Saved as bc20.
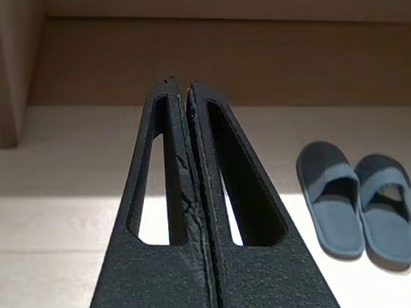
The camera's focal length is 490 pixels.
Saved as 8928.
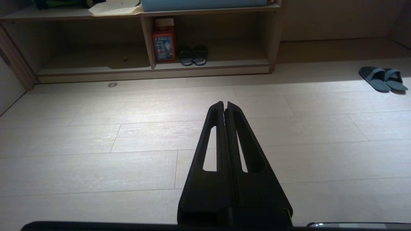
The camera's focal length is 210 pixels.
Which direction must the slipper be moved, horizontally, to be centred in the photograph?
Left.

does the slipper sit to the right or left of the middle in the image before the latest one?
Right.

